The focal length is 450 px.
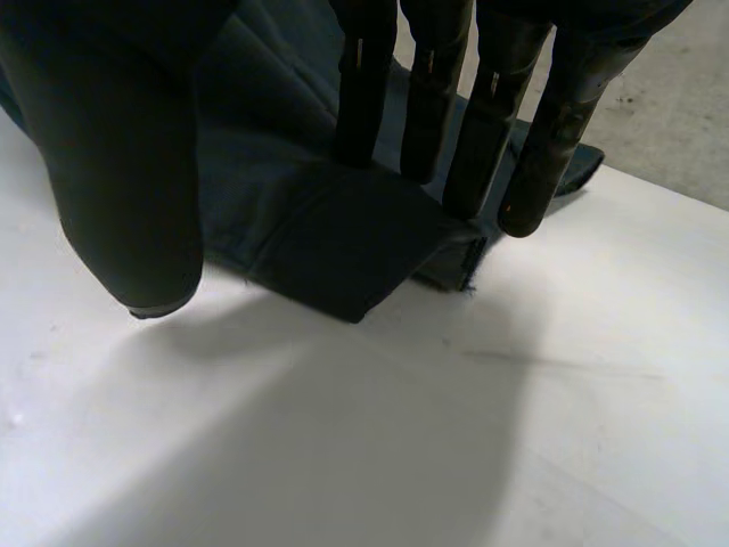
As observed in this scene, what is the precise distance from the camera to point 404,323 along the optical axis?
0.504 ft

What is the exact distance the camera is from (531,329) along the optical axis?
17.0cm

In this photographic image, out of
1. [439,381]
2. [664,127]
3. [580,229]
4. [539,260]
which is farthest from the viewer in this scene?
[664,127]

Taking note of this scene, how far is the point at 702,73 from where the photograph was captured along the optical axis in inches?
19.19

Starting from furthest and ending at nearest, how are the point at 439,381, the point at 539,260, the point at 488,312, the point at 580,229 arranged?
the point at 580,229 → the point at 539,260 → the point at 488,312 → the point at 439,381

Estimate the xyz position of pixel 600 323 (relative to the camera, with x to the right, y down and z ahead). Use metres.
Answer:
(0.102, 0.023, 0.189)

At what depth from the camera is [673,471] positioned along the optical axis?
0.413ft

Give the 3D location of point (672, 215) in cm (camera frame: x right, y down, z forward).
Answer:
(28.0, -4.8, 39.9)

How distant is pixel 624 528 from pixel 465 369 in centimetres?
5.5

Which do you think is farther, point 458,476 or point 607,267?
point 607,267

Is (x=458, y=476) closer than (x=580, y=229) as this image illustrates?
Yes

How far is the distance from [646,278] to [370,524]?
8.80 inches

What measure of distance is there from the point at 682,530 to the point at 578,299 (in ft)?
0.35

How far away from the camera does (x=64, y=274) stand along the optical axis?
0.13m

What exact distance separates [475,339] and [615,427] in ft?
0.16

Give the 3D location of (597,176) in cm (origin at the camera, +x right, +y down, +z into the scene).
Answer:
(24.7, -9.8, 46.6)

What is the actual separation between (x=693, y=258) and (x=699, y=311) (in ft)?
0.31

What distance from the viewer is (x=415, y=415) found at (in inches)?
4.73

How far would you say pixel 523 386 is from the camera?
0.14 meters

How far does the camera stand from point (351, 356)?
13.3 centimetres

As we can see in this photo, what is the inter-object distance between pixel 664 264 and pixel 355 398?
245 mm

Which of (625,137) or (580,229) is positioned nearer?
(580,229)

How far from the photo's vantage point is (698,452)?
13.5cm
